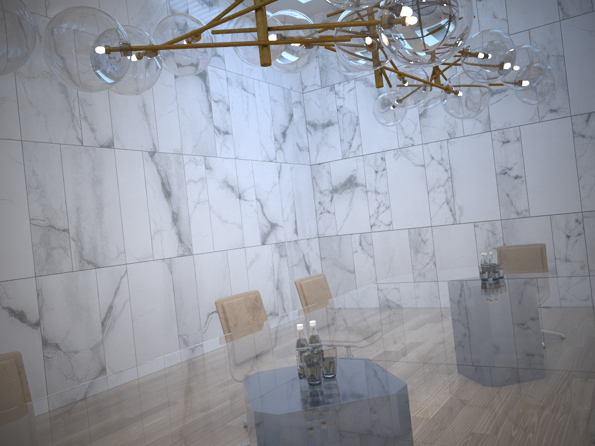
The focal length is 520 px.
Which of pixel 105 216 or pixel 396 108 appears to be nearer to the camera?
pixel 396 108

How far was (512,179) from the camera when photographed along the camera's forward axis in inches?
279

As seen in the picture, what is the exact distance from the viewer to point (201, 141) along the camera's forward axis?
21.9 feet

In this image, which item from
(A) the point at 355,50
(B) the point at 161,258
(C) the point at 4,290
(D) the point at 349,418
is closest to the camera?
(D) the point at 349,418

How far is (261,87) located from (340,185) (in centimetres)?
205

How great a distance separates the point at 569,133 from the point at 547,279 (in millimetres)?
3576

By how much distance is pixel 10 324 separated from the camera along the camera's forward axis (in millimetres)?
4468

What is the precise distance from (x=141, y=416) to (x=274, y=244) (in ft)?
19.7

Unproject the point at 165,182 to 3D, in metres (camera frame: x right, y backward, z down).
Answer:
(-1.56, -6.10, -0.49)

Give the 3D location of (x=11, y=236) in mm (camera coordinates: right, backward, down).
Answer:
(-2520, -4546, 120)

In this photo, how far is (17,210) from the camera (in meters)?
4.61

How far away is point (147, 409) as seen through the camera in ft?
6.09

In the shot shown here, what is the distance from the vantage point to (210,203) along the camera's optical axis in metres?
6.71

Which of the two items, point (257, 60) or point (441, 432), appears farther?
point (257, 60)

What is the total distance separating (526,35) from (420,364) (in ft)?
20.7

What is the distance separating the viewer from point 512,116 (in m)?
7.06

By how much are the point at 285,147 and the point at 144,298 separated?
361 cm

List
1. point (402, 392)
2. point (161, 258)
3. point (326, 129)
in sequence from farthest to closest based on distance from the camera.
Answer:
point (326, 129), point (161, 258), point (402, 392)

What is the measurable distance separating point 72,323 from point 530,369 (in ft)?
14.2

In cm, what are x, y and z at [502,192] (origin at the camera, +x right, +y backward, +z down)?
(285, -718, -43)

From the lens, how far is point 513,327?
2.51m

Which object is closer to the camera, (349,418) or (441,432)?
(441,432)

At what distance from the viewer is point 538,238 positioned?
22.8 feet
